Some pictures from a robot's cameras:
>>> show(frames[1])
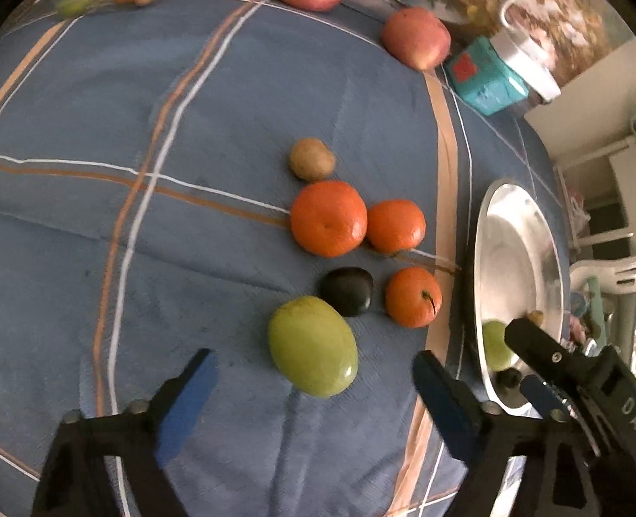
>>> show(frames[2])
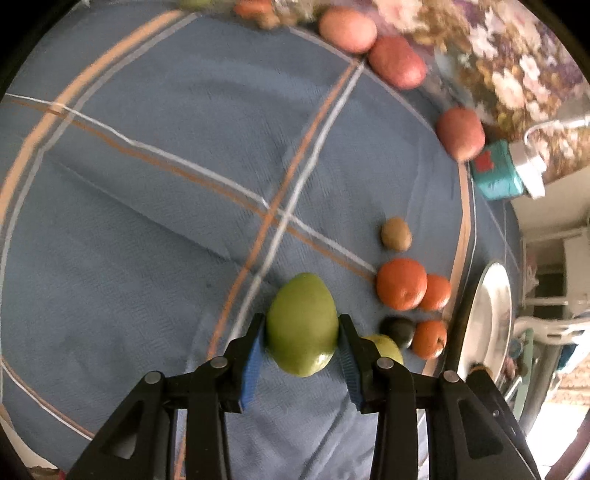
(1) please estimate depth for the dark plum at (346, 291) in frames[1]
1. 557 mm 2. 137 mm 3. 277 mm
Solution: 2.
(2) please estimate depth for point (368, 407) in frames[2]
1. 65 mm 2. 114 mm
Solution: 1.
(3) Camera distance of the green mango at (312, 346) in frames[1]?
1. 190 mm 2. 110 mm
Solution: 2.
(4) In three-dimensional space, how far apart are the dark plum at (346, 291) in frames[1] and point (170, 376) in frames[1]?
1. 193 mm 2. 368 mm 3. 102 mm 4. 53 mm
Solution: 3.
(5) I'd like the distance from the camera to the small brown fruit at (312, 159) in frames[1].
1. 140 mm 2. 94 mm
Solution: 1.
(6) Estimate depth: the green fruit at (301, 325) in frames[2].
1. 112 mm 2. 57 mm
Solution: 1.
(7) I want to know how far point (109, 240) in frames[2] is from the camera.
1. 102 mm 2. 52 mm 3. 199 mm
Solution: 1.
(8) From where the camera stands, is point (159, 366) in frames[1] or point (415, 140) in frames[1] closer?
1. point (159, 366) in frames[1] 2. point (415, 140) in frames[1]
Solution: 1.
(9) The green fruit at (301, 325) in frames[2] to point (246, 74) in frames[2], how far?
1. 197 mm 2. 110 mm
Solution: 1.
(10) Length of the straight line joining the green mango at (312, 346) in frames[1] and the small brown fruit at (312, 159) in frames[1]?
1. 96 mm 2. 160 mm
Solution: 1.
